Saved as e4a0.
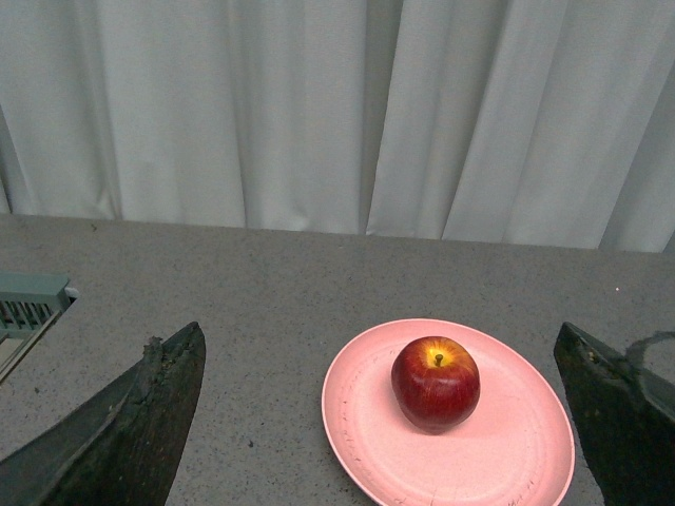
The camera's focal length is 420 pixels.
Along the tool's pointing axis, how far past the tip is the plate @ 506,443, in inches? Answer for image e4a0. 6.6 inches.
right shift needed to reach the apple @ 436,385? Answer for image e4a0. Yep.
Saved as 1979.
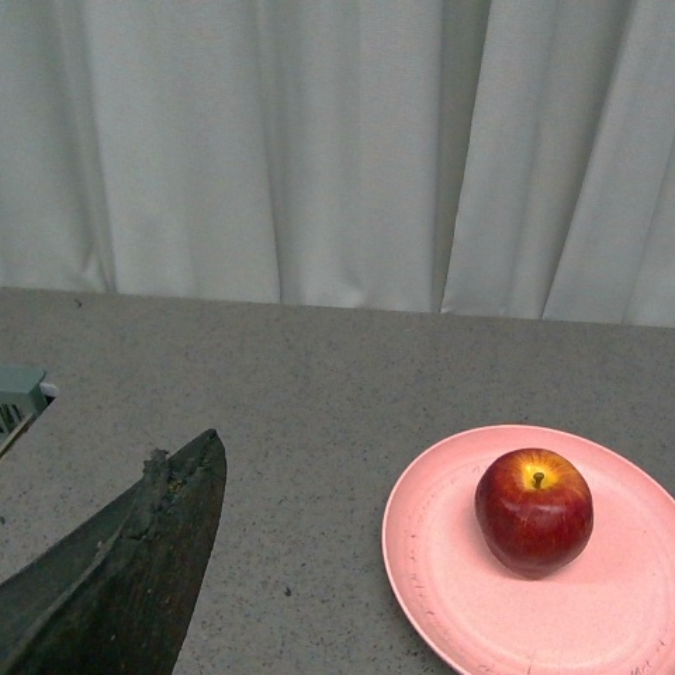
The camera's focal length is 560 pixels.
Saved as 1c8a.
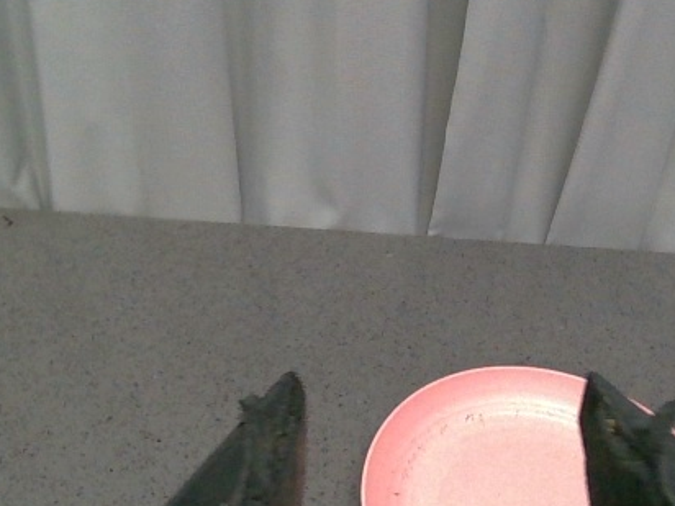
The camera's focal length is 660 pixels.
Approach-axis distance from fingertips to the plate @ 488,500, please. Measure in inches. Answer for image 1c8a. 8.2 inches.
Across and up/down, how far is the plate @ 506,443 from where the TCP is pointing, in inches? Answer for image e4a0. Right 5.7 inches and down 10.6 inches.
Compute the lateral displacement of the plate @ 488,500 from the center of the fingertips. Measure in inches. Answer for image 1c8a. Right 2.5 inches.
